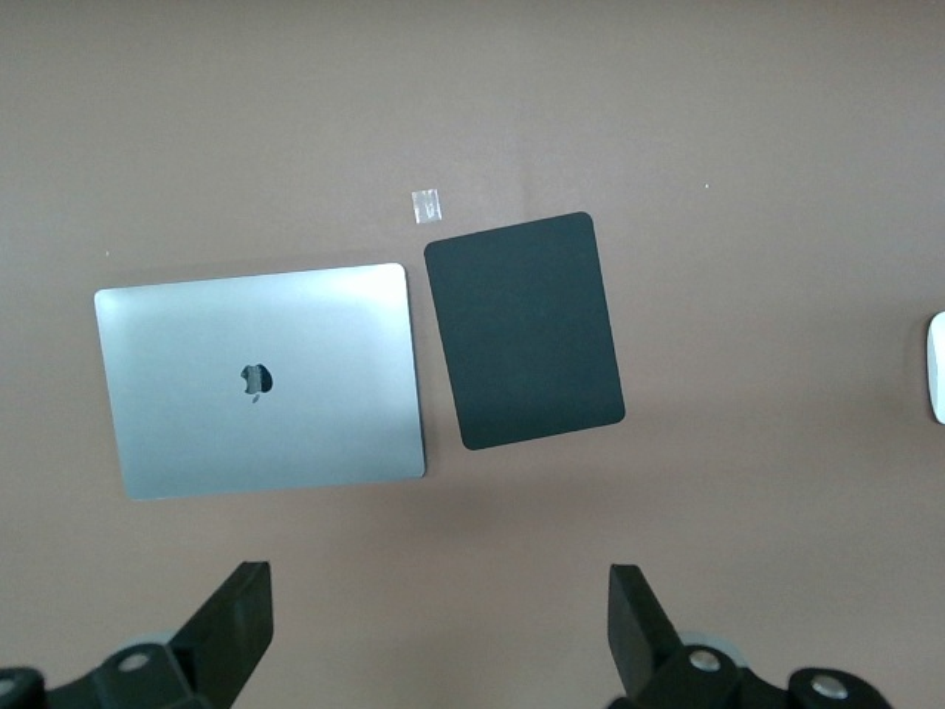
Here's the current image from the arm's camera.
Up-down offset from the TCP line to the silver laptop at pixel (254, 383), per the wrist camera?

Up by 0.6 cm.

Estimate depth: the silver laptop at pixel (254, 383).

55.4 cm.

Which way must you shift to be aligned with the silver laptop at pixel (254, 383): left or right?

Left.

